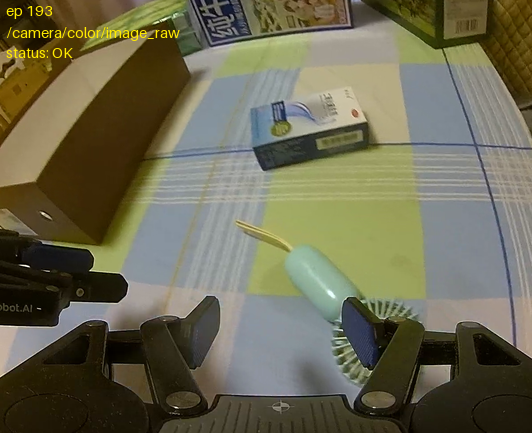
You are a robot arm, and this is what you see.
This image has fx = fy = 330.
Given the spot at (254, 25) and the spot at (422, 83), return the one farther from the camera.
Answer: the spot at (254, 25)
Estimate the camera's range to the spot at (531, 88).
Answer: 54.0 cm
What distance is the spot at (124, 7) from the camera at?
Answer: 140.7 cm
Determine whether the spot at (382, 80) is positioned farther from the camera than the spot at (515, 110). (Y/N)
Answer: Y
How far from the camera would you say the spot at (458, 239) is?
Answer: 25.5 cm
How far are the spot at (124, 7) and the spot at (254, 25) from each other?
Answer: 137.3 cm
